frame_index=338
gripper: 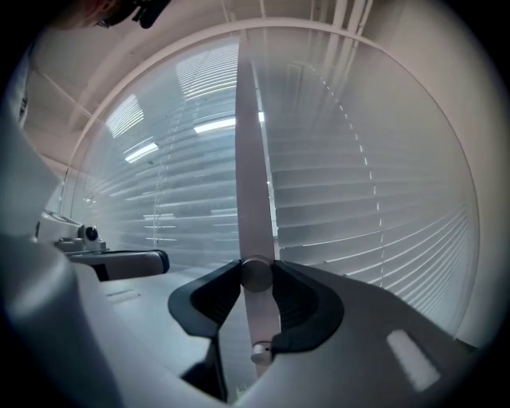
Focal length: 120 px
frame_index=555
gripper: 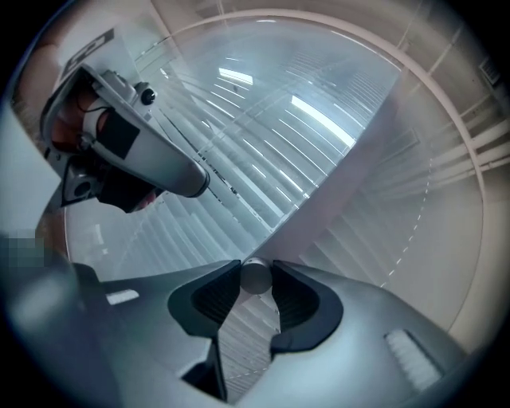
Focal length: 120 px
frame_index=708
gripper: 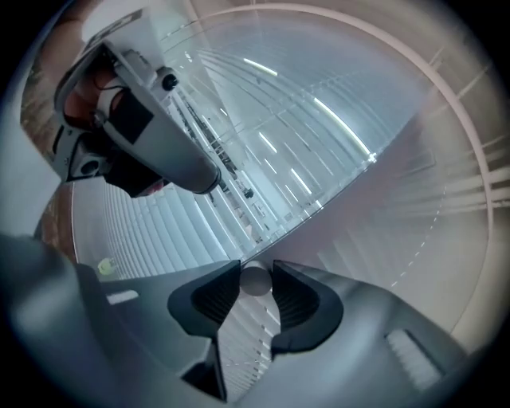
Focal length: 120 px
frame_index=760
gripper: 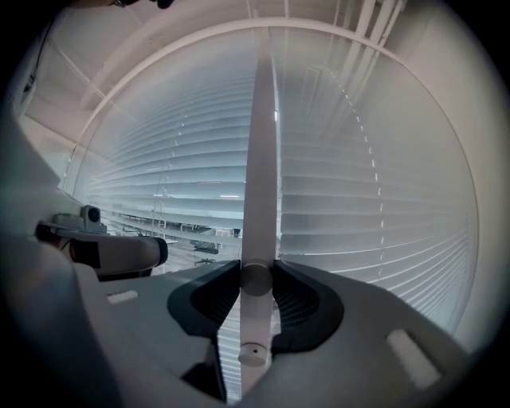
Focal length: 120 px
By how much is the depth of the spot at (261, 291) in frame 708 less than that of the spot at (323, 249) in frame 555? 33 mm
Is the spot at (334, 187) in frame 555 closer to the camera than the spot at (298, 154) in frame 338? Yep
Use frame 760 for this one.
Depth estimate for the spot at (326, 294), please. 48 mm
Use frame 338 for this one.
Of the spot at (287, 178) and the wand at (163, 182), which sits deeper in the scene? The wand at (163, 182)
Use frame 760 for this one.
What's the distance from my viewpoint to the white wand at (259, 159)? 121 mm
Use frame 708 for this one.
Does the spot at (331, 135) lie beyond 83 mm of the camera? Yep
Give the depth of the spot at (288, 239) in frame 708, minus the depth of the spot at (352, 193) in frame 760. -35 mm
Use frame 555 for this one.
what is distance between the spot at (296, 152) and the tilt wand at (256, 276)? 157 mm
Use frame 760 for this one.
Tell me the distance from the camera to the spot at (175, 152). 199 mm
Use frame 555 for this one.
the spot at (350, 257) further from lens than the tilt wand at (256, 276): Yep
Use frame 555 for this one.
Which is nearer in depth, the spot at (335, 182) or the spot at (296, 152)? The spot at (335, 182)
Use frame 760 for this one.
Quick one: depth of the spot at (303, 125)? 173 mm
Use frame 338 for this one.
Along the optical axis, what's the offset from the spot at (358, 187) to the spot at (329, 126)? 24 mm
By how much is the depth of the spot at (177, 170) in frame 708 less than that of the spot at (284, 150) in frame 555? 90 mm
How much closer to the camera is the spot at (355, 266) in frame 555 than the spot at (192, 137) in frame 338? 75 mm
